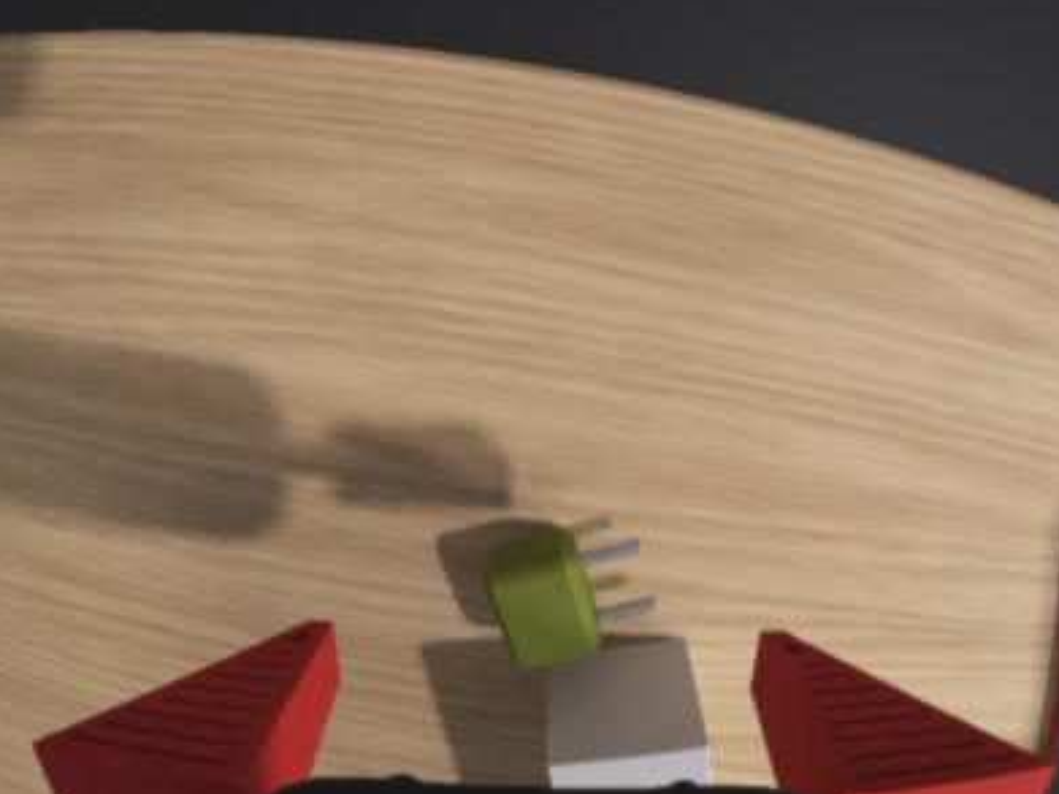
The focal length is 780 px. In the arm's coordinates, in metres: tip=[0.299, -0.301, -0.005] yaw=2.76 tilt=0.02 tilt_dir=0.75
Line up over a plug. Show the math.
Plug: at (553, 597)
Where the gripper would land: (551, 506)
Gap right in the image ~ 0.001 m
Gap up in the image ~ -0.016 m
Image right, in the arm's axes = (cos(yaw), sin(yaw)) = (cos(2.76), sin(2.76)) = (-0.928, 0.372)
Image up, in the arm's axes = (-sin(yaw), cos(yaw)) = (-0.372, -0.928)
Move = gap right * image right + gap up * image up = 0.001 * (-0.928, 0.372) + (-0.016) * (-0.372, -0.928) = (0.005, 0.015) m
New position = tip + move = (0.299, -0.301) + (0.005, 0.015) = (0.304, -0.286) m
Distance to move = sqrt(0.005**2 + 0.015**2) = 0.016 m
Lined up before the move (within 0.02 m)? 0.016 < 0.02, so yes
